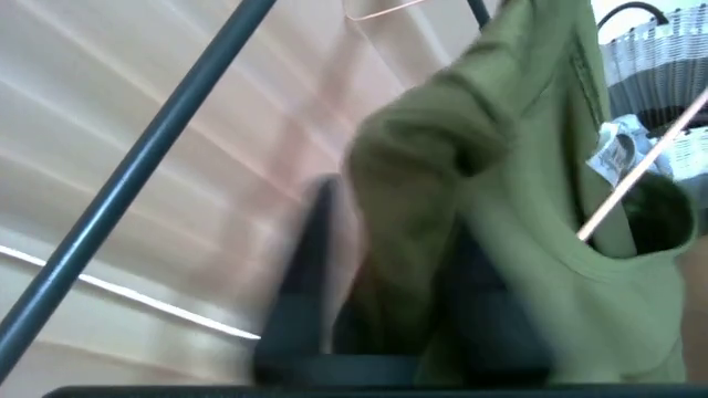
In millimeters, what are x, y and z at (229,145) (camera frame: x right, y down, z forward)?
(-195, -87, 589)

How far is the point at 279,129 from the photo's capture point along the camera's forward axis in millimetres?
642

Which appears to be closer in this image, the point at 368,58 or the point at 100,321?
the point at 100,321

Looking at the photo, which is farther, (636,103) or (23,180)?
(636,103)

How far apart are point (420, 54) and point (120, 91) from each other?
2.025ft

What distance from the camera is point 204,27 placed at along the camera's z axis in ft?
1.725

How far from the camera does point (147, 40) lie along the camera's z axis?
483mm

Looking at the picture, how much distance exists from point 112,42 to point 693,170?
39.97 inches

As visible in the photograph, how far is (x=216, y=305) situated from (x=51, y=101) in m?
0.384

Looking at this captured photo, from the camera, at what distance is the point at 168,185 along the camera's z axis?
0.540m

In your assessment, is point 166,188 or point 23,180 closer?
point 23,180

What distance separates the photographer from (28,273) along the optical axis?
17.43 inches

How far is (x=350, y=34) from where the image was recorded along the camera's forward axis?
2.265 feet

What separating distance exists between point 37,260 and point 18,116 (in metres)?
0.176

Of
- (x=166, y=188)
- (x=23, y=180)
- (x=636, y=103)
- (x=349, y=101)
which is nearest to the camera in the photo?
(x=23, y=180)

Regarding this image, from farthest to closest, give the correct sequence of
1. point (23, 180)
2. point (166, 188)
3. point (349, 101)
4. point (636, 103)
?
point (636, 103) → point (349, 101) → point (166, 188) → point (23, 180)

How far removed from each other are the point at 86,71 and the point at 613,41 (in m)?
1.034

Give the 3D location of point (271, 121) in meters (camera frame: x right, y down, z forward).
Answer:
(-0.135, -0.136, 0.628)

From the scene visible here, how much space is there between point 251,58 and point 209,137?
14.7 cm

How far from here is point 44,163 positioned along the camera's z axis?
1.444ft

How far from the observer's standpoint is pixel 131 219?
1.702 feet

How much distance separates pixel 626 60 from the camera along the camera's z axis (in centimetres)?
83.3

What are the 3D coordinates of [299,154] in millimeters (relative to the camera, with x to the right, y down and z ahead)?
(-94, -84, 682)
